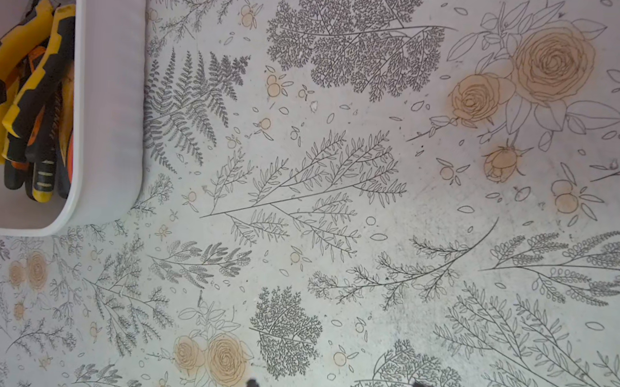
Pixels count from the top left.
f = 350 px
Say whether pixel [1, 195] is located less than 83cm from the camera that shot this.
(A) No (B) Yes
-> (B) Yes
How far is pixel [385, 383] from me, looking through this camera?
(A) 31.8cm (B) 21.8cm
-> (B) 21.8cm
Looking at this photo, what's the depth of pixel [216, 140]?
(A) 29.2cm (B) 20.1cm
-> (A) 29.2cm
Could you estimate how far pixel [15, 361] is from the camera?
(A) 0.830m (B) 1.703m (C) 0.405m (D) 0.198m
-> (C) 0.405m
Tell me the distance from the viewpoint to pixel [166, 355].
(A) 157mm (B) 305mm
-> (B) 305mm
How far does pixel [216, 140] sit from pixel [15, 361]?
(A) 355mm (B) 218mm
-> (A) 355mm
